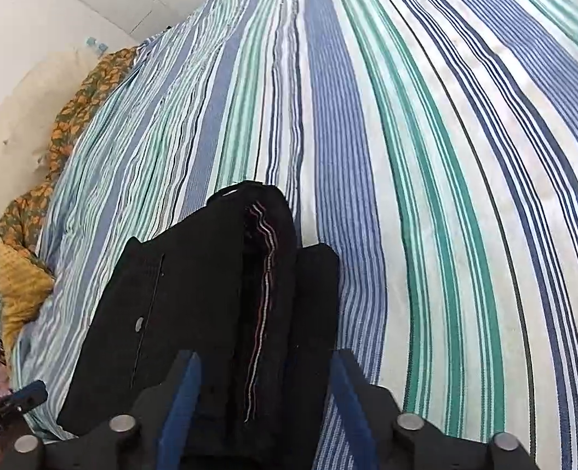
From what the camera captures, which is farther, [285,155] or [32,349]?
[32,349]

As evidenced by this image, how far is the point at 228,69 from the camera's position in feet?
1.844

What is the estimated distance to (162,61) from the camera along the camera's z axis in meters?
1.059

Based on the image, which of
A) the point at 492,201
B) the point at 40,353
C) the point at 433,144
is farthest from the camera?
the point at 40,353

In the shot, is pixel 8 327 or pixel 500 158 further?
pixel 8 327

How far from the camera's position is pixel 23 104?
1.076 meters

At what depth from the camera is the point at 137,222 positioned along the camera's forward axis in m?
0.514

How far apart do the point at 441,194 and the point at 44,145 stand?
4.892ft

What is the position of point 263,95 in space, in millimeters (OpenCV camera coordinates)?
(-31, -192, 435)

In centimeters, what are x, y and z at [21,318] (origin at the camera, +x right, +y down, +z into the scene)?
(-72.3, 20.9, 68.0)

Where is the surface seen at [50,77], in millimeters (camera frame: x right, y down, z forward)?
(-1125, -810, 1206)

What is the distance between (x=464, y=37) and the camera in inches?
10.30

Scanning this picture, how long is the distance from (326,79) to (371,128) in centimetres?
12.0

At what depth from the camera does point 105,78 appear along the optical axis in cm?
124.0

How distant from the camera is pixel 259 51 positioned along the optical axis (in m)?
0.518

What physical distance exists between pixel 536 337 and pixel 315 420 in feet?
0.433

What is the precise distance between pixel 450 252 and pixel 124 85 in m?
1.360

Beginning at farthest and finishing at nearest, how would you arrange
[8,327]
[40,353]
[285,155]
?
[8,327], [40,353], [285,155]

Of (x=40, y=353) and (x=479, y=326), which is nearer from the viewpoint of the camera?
(x=479, y=326)

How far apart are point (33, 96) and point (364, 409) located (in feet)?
5.636

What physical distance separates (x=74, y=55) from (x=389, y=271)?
1.926 m

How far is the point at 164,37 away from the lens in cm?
135.2

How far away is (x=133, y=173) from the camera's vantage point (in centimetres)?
62.8
